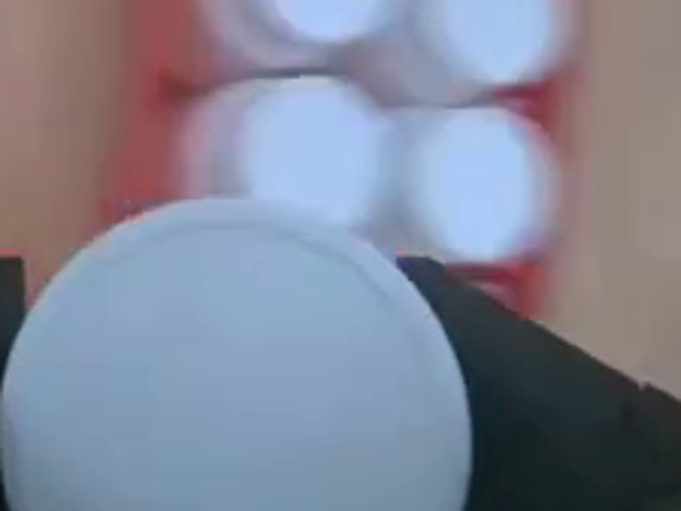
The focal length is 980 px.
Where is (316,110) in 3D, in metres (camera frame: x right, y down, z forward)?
(-0.006, -0.032, 0.216)

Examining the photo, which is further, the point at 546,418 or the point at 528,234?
the point at 528,234

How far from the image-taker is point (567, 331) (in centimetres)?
34.8

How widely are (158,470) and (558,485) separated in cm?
2.8

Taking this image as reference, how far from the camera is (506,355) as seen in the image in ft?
0.28

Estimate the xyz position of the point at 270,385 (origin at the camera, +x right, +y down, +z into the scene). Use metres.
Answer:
(-0.006, 0.010, 0.078)

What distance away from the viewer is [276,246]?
0.260 feet

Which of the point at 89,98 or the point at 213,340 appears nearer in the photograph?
the point at 213,340

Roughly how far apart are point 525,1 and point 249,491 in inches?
7.44

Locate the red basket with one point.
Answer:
[164,74]

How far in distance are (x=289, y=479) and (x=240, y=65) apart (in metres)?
0.16

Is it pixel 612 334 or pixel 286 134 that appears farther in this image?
pixel 612 334

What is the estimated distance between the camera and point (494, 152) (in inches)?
9.38

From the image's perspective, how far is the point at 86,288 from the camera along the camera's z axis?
0.250 ft

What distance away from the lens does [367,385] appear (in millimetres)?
79

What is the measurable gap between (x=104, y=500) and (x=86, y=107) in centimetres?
20.5

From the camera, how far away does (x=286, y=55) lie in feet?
0.72

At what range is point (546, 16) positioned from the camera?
245 mm
